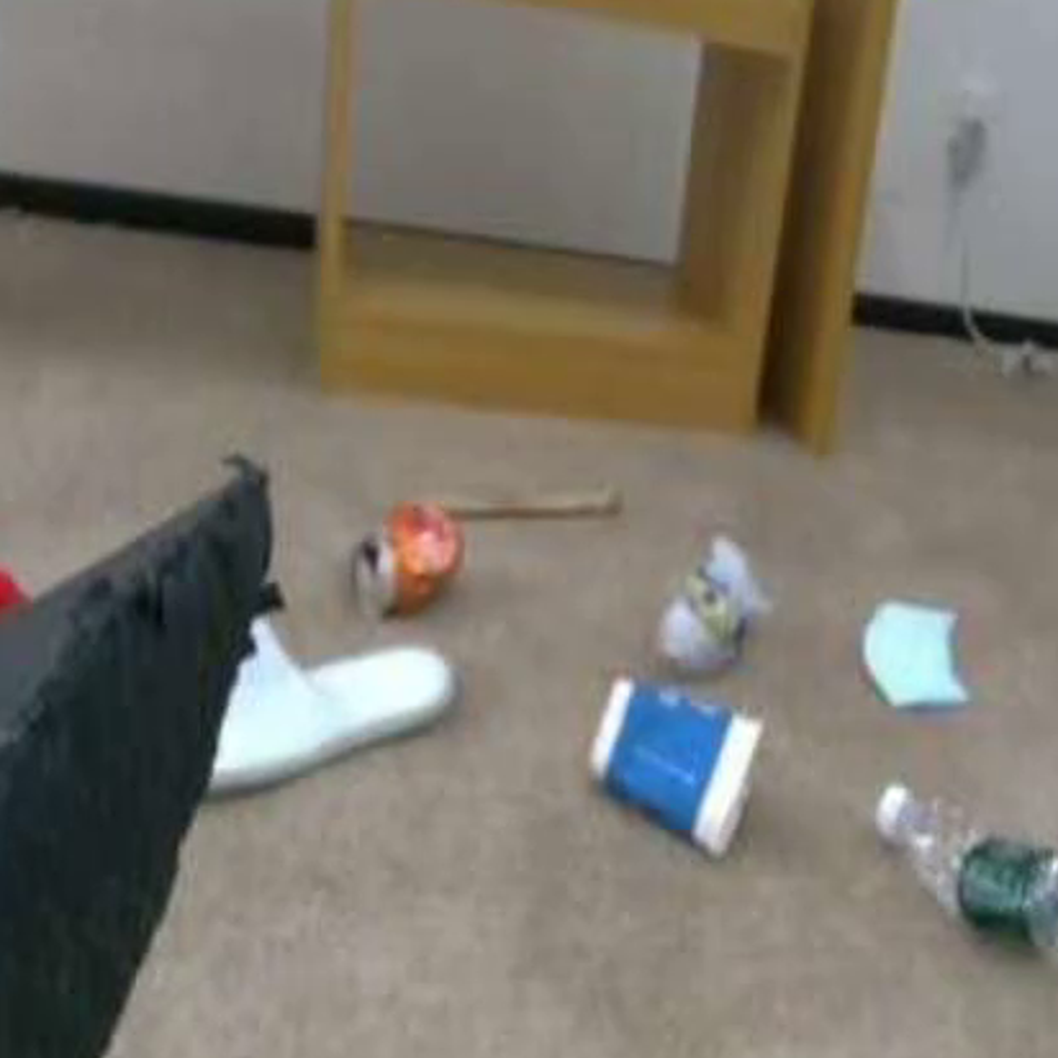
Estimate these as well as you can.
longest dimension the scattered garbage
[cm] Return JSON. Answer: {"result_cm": 12.3}
